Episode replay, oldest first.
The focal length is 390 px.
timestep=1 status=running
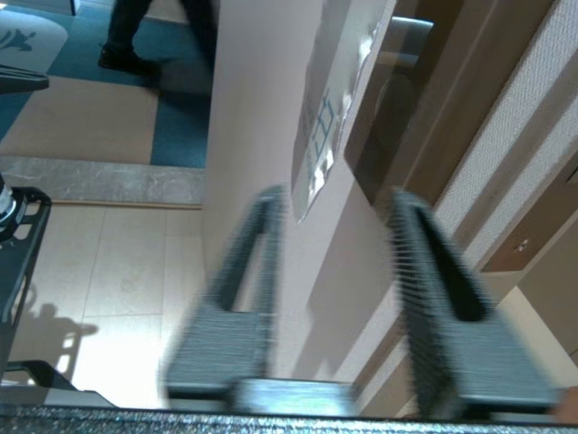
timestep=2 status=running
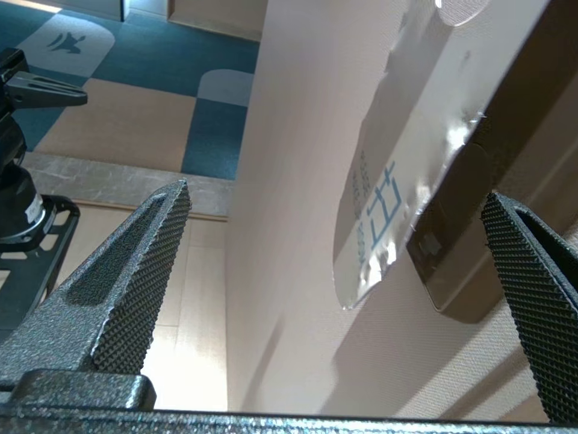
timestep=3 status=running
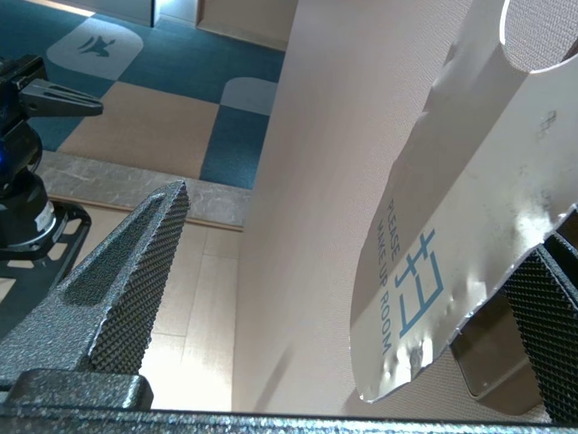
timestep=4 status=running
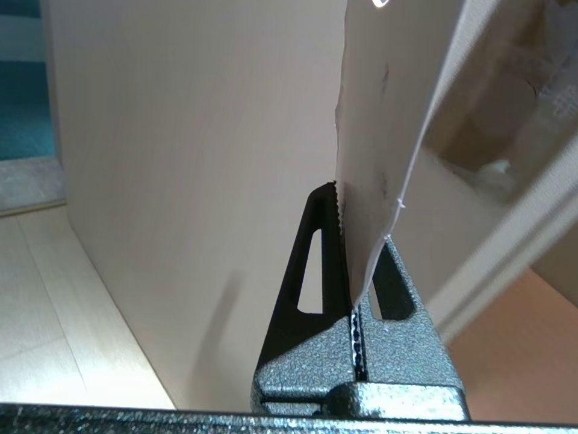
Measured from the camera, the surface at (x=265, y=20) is 36 cm away.
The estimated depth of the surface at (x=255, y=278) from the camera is 49 cm.
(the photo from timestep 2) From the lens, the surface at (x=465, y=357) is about 18 cm away.
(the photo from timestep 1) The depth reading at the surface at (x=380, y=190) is 21 cm.
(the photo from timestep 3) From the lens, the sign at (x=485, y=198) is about 9 cm away.
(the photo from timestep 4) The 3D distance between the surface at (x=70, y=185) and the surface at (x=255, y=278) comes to 81 cm.
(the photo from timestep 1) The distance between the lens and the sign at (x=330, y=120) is 16 cm.
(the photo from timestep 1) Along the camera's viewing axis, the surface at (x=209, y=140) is 113 cm out.
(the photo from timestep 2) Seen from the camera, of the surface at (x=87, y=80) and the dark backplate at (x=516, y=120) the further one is the surface at (x=87, y=80).
